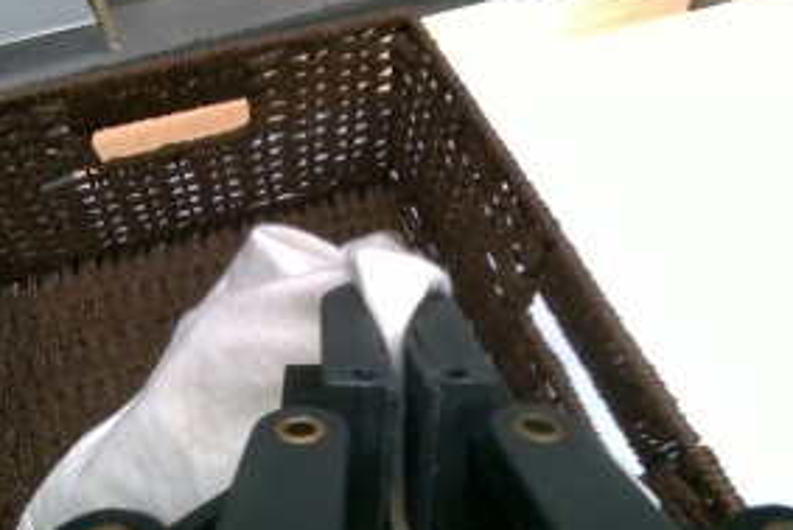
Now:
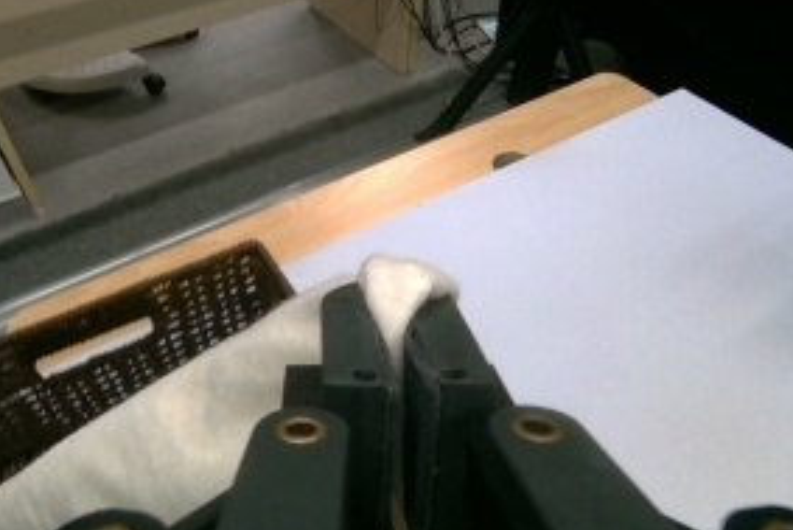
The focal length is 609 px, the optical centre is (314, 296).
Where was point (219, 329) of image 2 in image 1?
[332, 142]
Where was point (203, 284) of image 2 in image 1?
[325, 65]
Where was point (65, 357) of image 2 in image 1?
[132, 136]
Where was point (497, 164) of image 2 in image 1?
[693, 5]
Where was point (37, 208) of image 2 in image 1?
[112, 43]
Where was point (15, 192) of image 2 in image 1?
[90, 19]
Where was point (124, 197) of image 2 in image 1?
[206, 42]
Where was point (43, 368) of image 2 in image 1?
[102, 146]
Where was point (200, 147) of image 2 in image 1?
out of view
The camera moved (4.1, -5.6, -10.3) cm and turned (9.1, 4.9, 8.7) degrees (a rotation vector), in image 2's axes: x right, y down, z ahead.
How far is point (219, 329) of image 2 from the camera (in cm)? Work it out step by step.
In image 1: (332, 142)
Lens distortion: small
Corrected for the turn = (332, 142) rotated by (-9.1, -4.9, -8.7) degrees = (264, 244)
Shift in y = 244 - 329 = -85 px
Pixels from centre = 244 - 296 = -52 px
Depth = (focal length * move down - pixels from centre * move ahead) / shift = (609 * (-5.6) - (-52) * (-10.3)) / (-85) = (-3410.4 - 535.6) / (-85) = -3946 / (-85) = 46.4 cm
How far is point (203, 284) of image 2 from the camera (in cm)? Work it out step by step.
In image 1: (325, 65)
Lens distortion: small
Corrected for the turn = (325, 65) rotated by (-9.1, -4.9, -8.7) degrees = (247, 174)
Shift in y = 174 - 284 = -110 px
Pixels from centre = 174 - 296 = -122 px
Depth = (focal length * move down - pixels from centre * move ahead) / shift = (609 * (-5.6) - (-122) * (-10.3)) / (-110) = (-3410.4 - 1256.6) / (-110) = -4667 / (-110) = 42.4 cm
